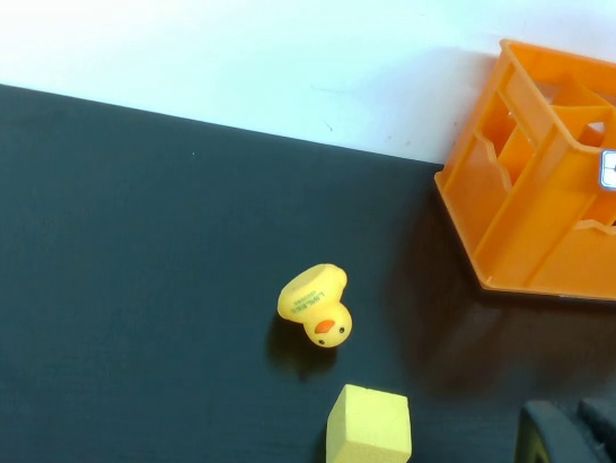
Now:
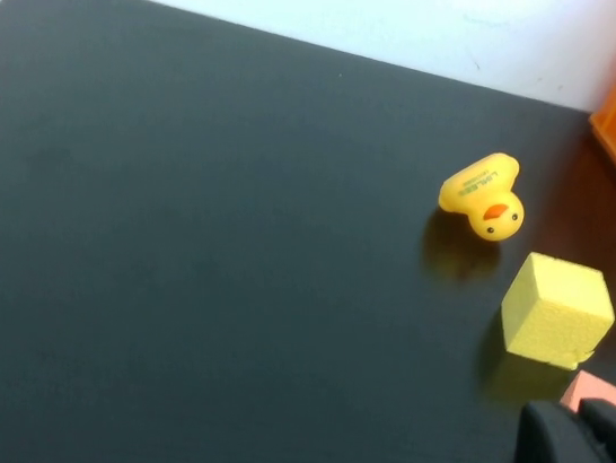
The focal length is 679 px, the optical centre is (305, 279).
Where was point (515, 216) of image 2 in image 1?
[341, 329]
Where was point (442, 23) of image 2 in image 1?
[292, 92]
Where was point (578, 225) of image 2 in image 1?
[409, 311]
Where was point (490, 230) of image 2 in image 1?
[321, 342]
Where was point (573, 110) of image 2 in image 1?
[421, 163]
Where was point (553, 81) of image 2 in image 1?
[402, 139]
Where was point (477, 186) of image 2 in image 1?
[306, 306]
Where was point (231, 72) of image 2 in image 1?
[79, 167]
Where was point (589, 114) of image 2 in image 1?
[435, 170]
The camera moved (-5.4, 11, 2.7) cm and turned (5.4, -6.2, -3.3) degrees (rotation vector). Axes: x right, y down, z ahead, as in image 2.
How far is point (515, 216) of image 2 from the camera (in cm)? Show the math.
Same point in image 1: (341, 329)
Lens distortion: small
Corrected for the turn = (341, 329) rotated by (-5.4, 6.2, 3.3) degrees = (411, 399)
Disparity in y = 399 − 216 = 183 px
Pixels from centre = 399 − 279 = 120 px
Depth = (focal length × move down − pixels from centre × move ahead) ÷ disparity = (679 × 11 − 120 × 2.7) ÷ 183 = (7469 − 324) ÷ 183 = 7145 ÷ 183 = 39.0 cm
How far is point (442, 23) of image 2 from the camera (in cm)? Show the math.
Same point in image 1: (292, 92)
Lens distortion: small
Corrected for the turn = (292, 92) rotated by (-5.4, 6.2, 3.3) degrees = (374, 160)
Disparity in y = 160 − 23 = 137 px
Pixels from centre = 160 − 279 = -119 px
Depth = (focal length × move down − pixels from centre × move ahead) ÷ disparity = (679 × 11 − (-119) × 2.7) ÷ 137 = (7469 − (-321.3)) ÷ 137 = 7790.3 ÷ 137 = 56.9 cm
